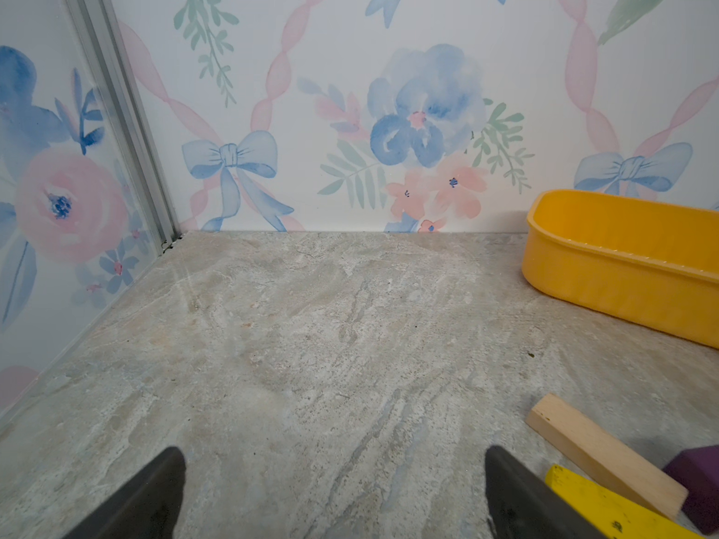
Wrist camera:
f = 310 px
If grasping right here misses the yellow bar seen at [642, 531], should the retry be further to the left or right in the camera view?
Right.
Pushing the yellow storage bin seen at [681, 270] from its left side in the image, would it travel toward the middle or the edge of the photo?
The edge.
Would cropping away the right half of the photo leave the yellow bar seen at [642, 531] in it?
No.
